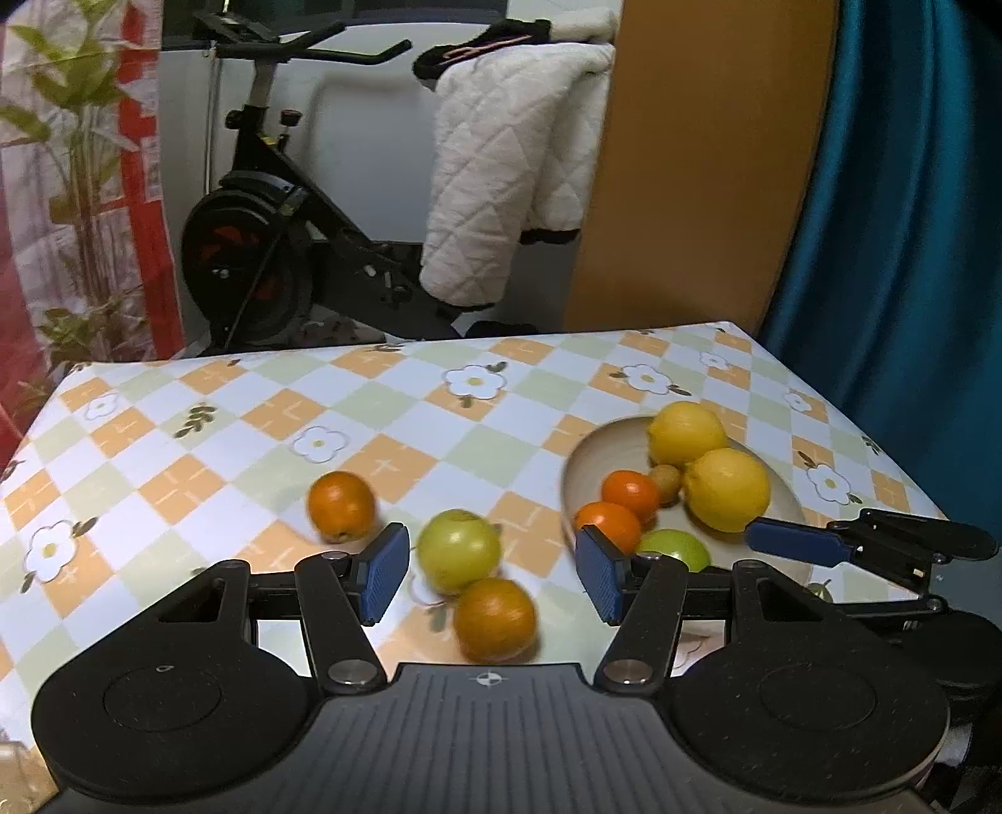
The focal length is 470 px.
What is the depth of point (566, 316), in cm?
72.1
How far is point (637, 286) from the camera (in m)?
0.656
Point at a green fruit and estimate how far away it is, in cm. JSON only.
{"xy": [457, 543], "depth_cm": 23.6}
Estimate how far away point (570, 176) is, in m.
0.730
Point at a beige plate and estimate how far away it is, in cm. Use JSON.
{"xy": [617, 444], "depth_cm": 35.4}
